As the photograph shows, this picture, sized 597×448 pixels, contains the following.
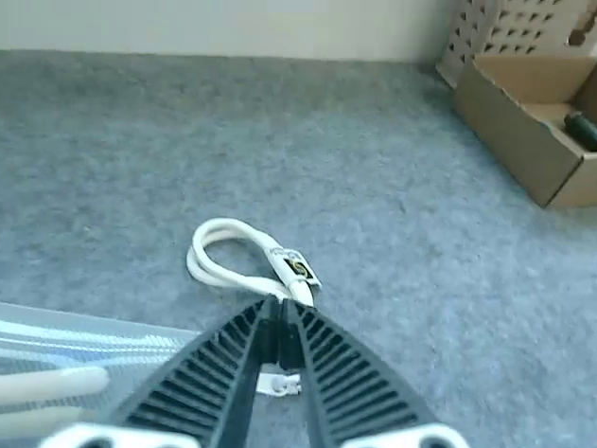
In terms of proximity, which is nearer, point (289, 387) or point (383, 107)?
point (289, 387)

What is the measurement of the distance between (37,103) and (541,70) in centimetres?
46.0

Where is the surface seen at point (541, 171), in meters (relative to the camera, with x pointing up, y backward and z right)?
(0.041, -0.328, 0.189)

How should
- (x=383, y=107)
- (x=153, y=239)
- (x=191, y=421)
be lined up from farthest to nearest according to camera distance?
(x=383, y=107), (x=153, y=239), (x=191, y=421)

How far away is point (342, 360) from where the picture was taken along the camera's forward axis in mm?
102

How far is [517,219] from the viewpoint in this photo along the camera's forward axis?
1.039 ft

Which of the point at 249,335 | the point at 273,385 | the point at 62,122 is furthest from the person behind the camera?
the point at 62,122

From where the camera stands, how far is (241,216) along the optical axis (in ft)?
0.90

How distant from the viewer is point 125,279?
0.23 meters

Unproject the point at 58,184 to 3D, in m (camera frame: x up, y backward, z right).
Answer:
(0.025, -0.270, -0.149)

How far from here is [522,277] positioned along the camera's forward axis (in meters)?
0.28

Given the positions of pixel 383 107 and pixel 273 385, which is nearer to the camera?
pixel 273 385

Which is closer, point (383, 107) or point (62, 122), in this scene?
point (62, 122)

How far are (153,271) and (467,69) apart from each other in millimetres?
337

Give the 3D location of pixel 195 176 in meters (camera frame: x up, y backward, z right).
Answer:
(0.032, -0.294, -0.071)

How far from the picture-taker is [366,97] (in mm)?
418

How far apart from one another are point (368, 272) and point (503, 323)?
0.272 ft

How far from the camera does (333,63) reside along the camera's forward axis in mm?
458

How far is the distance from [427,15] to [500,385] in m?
0.39

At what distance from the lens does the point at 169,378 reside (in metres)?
0.09

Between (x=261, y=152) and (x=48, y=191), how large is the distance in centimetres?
14.2

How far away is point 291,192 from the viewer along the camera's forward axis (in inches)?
11.73

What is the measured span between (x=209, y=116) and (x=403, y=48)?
25.5cm
